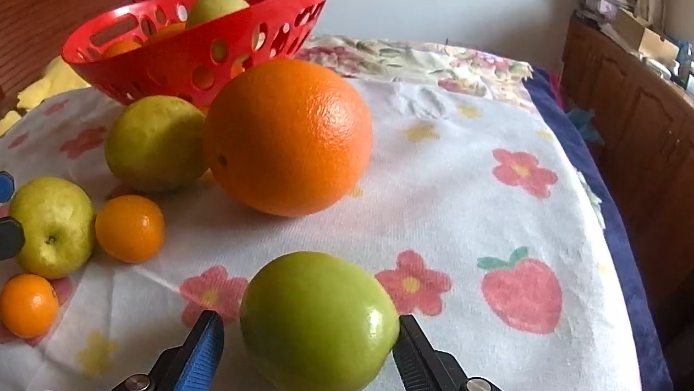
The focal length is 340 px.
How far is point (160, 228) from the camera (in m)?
0.159
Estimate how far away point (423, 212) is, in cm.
18.1
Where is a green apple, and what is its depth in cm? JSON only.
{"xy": [317, 321], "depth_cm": 9.1}
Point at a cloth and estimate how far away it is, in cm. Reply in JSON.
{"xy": [482, 140], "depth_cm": 22.9}
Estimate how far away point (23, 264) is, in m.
0.131
